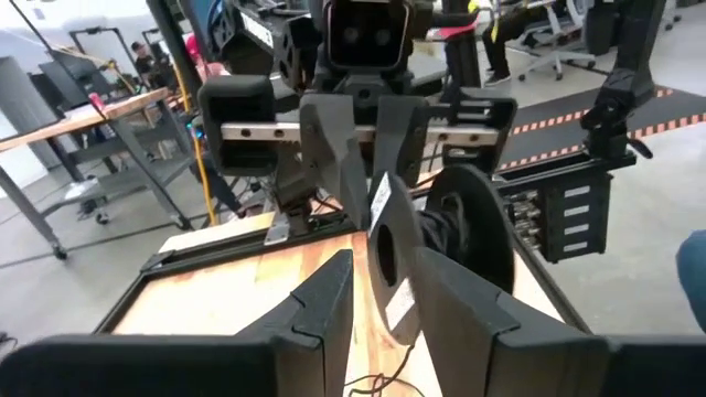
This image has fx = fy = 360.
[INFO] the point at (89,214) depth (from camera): 3.65 meters
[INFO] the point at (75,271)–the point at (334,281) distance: 3.40 meters
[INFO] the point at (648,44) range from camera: 0.55 meters
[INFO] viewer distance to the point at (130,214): 3.42 meters
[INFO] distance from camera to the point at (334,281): 0.08 meters
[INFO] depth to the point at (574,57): 3.41 meters
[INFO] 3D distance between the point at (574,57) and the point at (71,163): 4.76 meters
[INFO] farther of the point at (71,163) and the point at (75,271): the point at (71,163)
